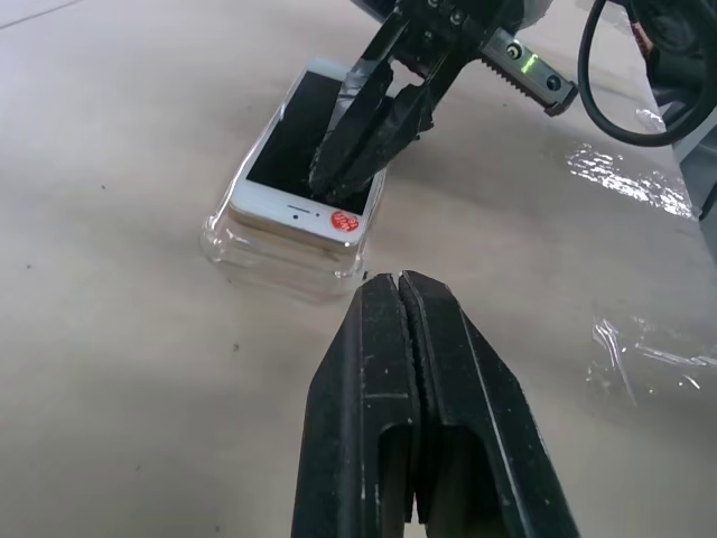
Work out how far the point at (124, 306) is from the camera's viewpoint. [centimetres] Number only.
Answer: 12.6
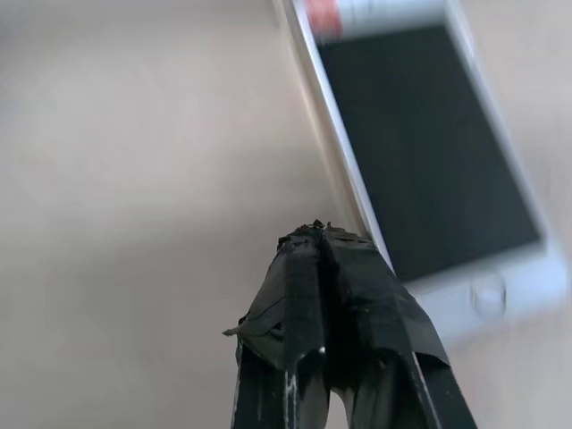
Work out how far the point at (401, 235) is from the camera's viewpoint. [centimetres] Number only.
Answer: 10.6
